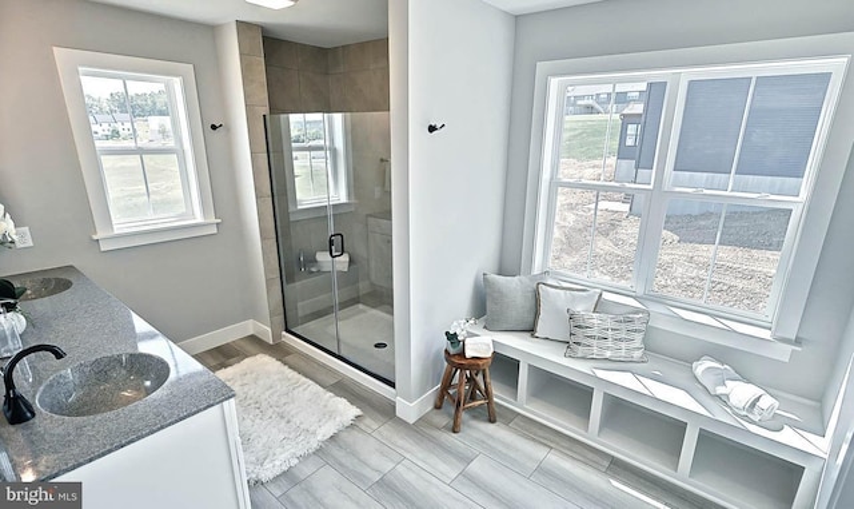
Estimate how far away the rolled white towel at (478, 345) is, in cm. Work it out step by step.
Endpoints: (463, 346), (493, 346)
Real size ≈ 17.9 cm
Size in pixels = 493 - 463 = 30 px
Focal length ≈ 400 px
Depth = focal length * real size / size in pixels = 400 * 17.9 / 30 = 238.7 cm
